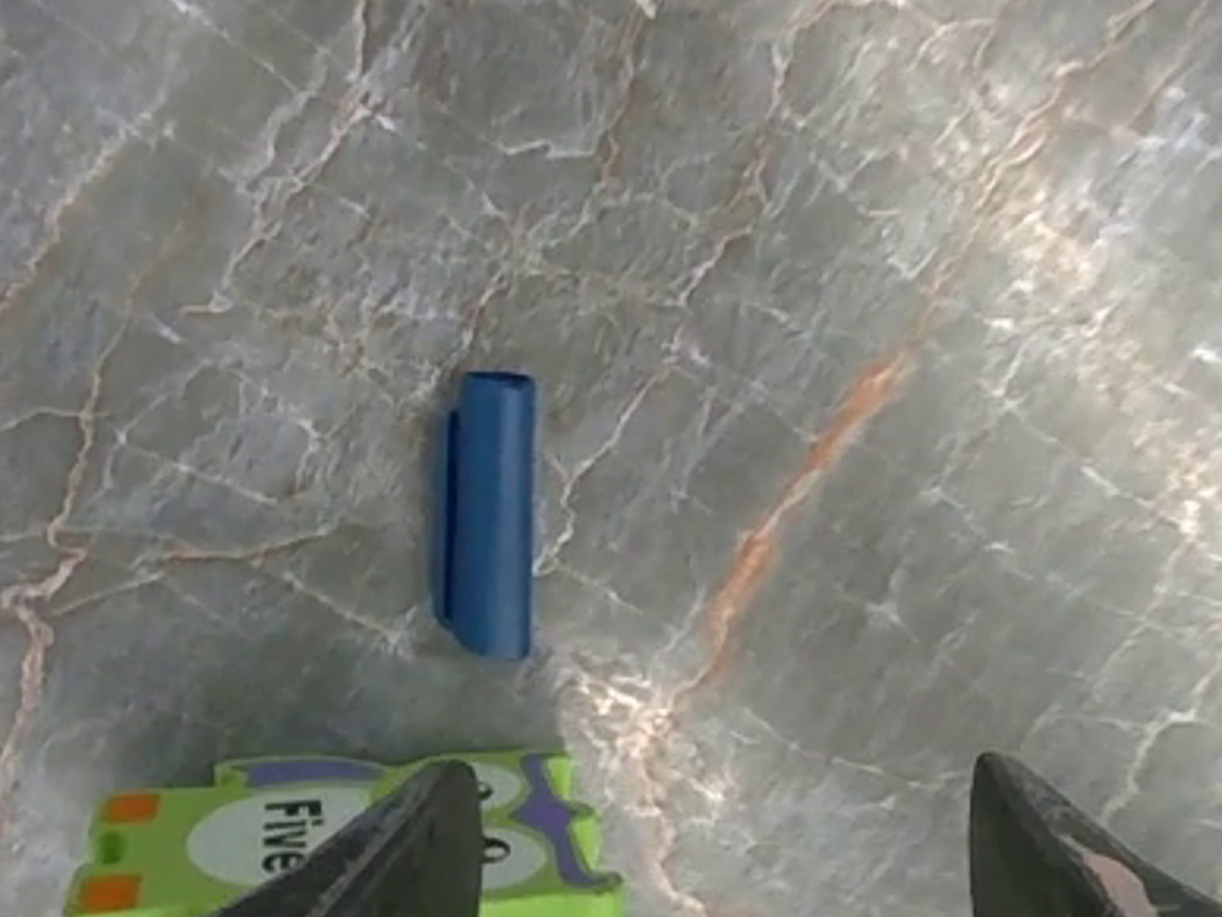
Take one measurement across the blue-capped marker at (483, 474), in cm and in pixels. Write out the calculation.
Real size ≈ 4.2 cm
Edge pixels: (483, 373), (483, 653)
Apparent size = 653 − 373 = 280 px
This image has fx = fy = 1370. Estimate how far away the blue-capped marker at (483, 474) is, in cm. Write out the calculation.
Depth = focal length × real size / apparent size = 1370 × 4.2 / 280 = 20.6 cm
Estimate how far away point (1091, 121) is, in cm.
20.8
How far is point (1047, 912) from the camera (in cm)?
10.8
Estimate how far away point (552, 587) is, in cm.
21.3
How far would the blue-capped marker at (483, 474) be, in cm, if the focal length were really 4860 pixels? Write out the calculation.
Depth = focal length × real size / apparent size = 4860 × 4.2 / 280 = 72.9 cm
